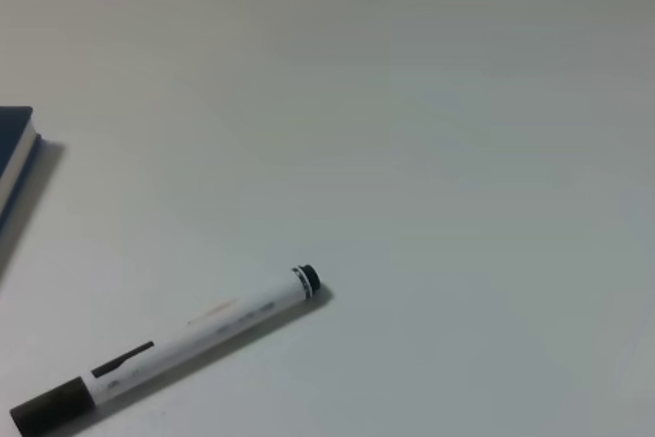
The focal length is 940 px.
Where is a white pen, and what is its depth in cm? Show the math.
Pixel: (80, 397)
Opposite edges: (19, 427), (317, 276)
Size in the image = sqrt((317 - 19)**2 + (427 - 276)**2) = 334 px
Actual size ~ 14.2 cm
Distance from the camera = focal length * actual size / size in the image = 940 * 14.2 / 334 = 40.0 cm
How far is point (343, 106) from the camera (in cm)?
53.4
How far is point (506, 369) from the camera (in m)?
0.417
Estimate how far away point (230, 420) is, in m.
0.401
